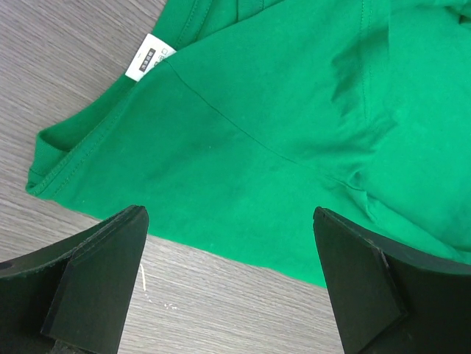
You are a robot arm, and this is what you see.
To place the green t-shirt at (288, 107) at the white tag, the robot would have to move it horizontally to the left in the image.
Along the image's vertical axis, the green t-shirt at (288, 107) is displaced from the white tag in this direction: down.
